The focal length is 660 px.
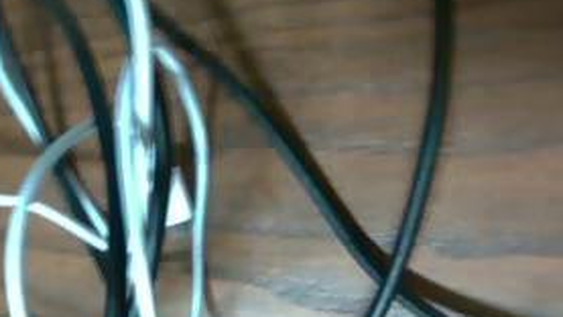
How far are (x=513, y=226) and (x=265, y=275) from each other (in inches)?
2.56

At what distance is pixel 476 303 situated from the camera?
181 mm

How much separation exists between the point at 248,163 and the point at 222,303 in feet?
0.142

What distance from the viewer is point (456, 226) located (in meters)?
0.181

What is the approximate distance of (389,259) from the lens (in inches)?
7.28

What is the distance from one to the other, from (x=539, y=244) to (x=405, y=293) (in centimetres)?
3.4

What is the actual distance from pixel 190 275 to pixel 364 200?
0.186 feet

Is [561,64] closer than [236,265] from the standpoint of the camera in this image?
Yes

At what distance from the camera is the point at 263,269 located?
194 millimetres

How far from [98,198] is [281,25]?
77mm

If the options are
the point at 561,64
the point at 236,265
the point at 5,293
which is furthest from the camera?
the point at 5,293

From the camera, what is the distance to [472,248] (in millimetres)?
180

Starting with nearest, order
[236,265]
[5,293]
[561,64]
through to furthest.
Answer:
[561,64]
[236,265]
[5,293]

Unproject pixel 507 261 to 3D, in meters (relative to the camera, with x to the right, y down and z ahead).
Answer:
(0.055, 0.026, 0.178)

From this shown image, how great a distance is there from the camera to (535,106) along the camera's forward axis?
0.576 feet

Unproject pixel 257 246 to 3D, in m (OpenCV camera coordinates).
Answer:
(-0.008, 0.026, 0.194)

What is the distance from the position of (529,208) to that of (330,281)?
0.052 meters

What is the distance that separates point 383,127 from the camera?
0.604 feet

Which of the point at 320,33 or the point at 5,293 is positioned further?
the point at 5,293

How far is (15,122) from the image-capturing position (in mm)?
213

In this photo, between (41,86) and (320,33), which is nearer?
(320,33)

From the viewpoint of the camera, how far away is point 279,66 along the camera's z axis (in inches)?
7.47

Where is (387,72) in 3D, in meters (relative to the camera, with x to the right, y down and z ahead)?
(0.026, -0.022, 0.183)
